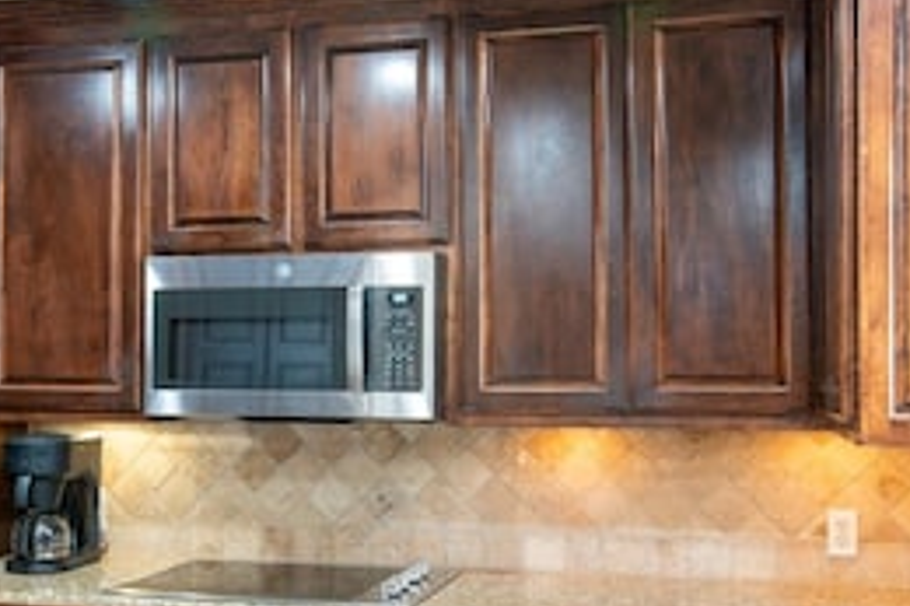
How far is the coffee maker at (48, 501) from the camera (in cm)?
335.5
